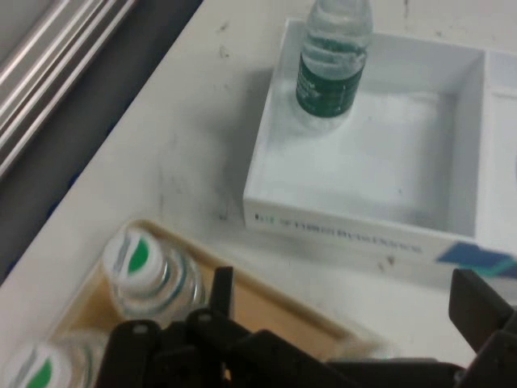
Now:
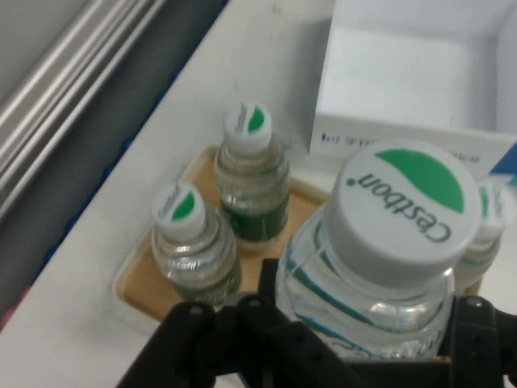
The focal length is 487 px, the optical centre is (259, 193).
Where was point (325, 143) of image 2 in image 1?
[259, 222]
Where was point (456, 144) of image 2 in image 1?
[396, 236]
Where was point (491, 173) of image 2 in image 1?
[435, 261]
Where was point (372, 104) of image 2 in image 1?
[318, 170]
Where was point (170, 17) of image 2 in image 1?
[112, 51]
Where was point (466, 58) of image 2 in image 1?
[423, 119]
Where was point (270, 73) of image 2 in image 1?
[210, 129]
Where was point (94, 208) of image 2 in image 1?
[6, 286]
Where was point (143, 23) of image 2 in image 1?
[76, 64]
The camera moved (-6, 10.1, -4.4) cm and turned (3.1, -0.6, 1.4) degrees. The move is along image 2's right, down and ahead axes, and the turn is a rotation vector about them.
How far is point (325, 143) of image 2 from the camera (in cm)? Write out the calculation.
Match in image 1: (259, 222)
Lens distortion: small
Corrected for the turn = (259, 222) rotated by (-3.1, 0.6, -1.4) degrees = (265, 248)
Shift in y = 248 - 143 = 105 px
Pixels from centre = 248 - 193 = 55 px
Depth = (focal length * move down - pixels from centre * move ahead) / shift = (487 * 10.1 - 55 * (-4.4)) / 105 = (4918.7 - (-242)) / 105 = 5160.7 / 105 = 49.1 cm
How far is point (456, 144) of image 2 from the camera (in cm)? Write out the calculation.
Match in image 1: (396, 236)
Lens distortion: small
Corrected for the turn = (396, 236) rotated by (-3.1, 0.6, -1.4) degrees = (404, 259)
Shift in y = 259 - 144 = 115 px
Pixels from centre = 259 - 193 = 66 px
Depth = (focal length * move down - pixels from centre * move ahead) / shift = (487 * 10.1 - 66 * (-4.4)) / 115 = (4918.7 - (-290.4)) / 115 = 5209.1 / 115 = 45.3 cm
